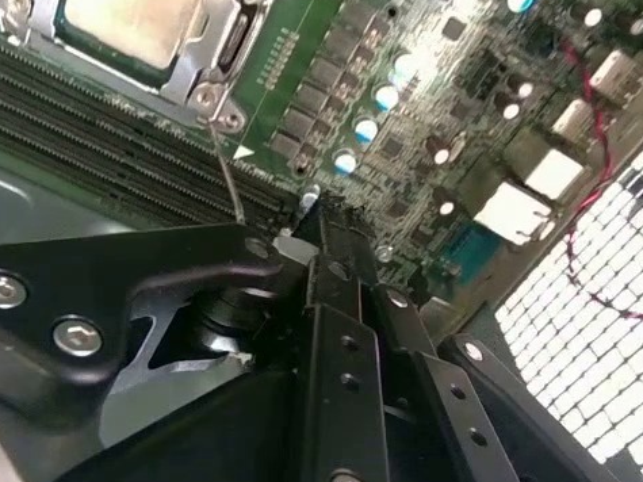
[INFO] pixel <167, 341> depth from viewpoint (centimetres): 10.2
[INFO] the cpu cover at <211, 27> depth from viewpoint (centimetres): 18.2
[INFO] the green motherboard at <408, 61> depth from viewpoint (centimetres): 18.6
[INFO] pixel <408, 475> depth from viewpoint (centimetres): 7.8
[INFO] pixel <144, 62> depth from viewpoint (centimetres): 18.9
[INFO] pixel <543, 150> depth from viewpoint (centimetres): 18.7
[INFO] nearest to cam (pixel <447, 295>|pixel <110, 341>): pixel <110, 341>
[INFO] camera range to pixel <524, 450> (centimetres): 9.8
